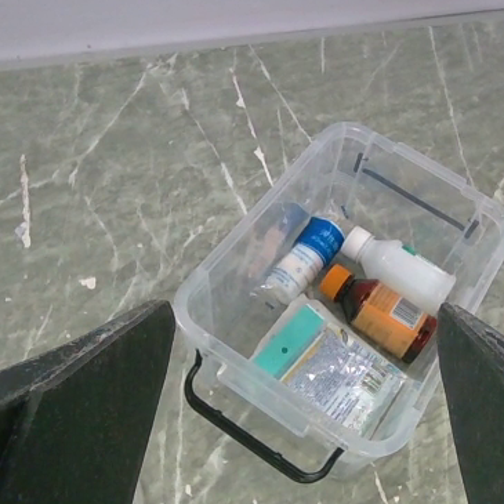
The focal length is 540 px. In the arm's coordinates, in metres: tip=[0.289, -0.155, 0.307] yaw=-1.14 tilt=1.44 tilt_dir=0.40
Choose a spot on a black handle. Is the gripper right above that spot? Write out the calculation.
Black handle: at (300, 475)
Going straight down, the gripper lands at: (260, 491)
Offset right in the picture: about 0.020 m
Offset up in the picture: about -0.002 m
Picture right, in the arm's axes = (cos(yaw), sin(yaw)) = (cos(-1.14), sin(-1.14)) = (0.418, -0.909)
Picture up, in the arm's axes = (-sin(yaw), cos(yaw)) = (0.909, 0.418)
Move = offset right * picture right + offset up * picture up = 0.020 * (0.418, -0.909) + (-0.002) * (0.909, 0.418) = (0.007, -0.019) m
New position = tip + move = (0.289, -0.155) + (0.007, -0.019) = (0.296, -0.174) m
Length of the move = sqrt(0.007^2 + (-0.019)^2) = 0.02025 m
Lined up (within 0.02 m)? 0.02025 >= 0.02, so no
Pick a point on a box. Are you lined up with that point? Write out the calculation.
Box: at (367, 178)
Going straight down, the gripper lands at: (260, 491)
Offset right in the picture: about 0.070 m
Offset up in the picture: about 0.238 m
Picture right, in the arm's axes = (cos(yaw), sin(yaw)) = (cos(-1.14), sin(-1.14)) = (0.418, -0.909)
Picture up, in the arm's axes = (-sin(yaw), cos(yaw)) = (0.909, 0.418)
Move = offset right * picture right + offset up * picture up = 0.070 * (0.418, -0.909) + 0.238 * (0.909, 0.418) = (0.246, 0.036) m
New position = tip + move = (0.289, -0.155) + (0.246, 0.036) = (0.535, -0.119) m
Length of the move = sqrt(0.246^2 + 0.036^2) = 0.249 m
Lined up (within 0.02 m)? 0.249 >= 0.02, so no
